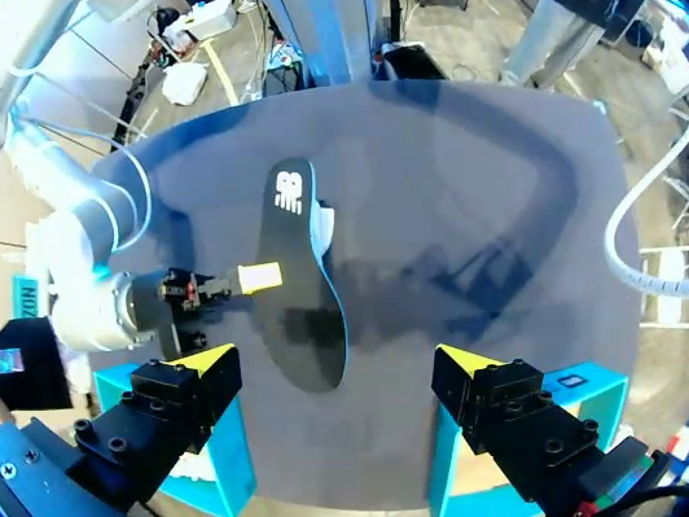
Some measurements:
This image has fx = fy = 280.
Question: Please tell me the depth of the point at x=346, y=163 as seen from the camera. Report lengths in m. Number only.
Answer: 0.499

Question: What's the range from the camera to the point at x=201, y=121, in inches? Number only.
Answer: 22.1

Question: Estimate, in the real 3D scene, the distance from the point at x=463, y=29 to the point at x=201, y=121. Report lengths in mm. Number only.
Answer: 1874

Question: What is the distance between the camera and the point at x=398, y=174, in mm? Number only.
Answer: 484

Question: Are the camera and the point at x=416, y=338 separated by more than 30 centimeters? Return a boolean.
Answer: True

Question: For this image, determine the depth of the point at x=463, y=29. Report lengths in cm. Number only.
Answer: 127.1

